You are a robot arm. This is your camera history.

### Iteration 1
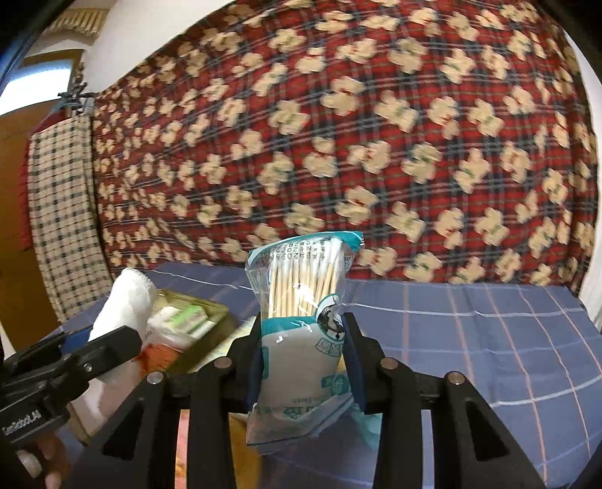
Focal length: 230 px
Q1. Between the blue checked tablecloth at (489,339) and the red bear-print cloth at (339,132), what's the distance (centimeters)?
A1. 41.2

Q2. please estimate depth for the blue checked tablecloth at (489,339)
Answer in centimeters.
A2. 23.8


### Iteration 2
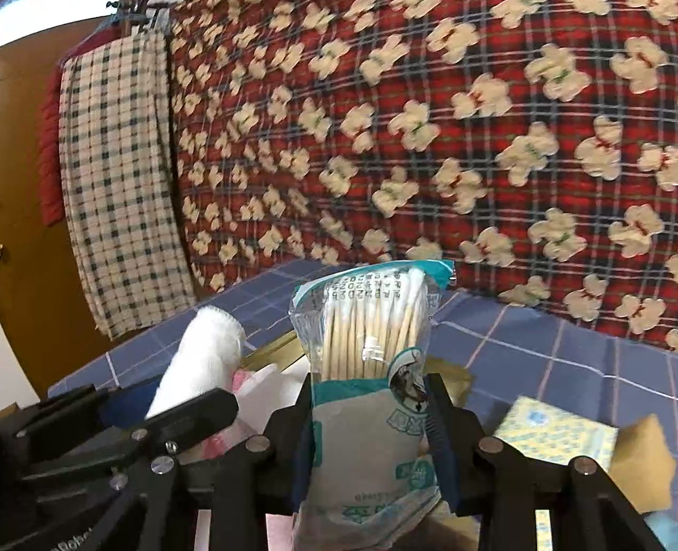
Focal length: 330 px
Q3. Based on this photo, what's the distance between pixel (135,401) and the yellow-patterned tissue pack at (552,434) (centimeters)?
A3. 25.5

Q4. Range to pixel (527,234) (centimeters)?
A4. 36.3

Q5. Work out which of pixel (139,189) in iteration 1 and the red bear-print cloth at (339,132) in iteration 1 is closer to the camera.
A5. red bear-print cloth at (339,132) in iteration 1

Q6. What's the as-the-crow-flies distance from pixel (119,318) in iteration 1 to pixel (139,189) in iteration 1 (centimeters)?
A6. 68.8

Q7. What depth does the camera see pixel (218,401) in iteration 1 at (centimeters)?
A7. 5.8

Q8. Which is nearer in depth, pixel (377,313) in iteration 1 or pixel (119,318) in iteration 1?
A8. pixel (119,318) in iteration 1

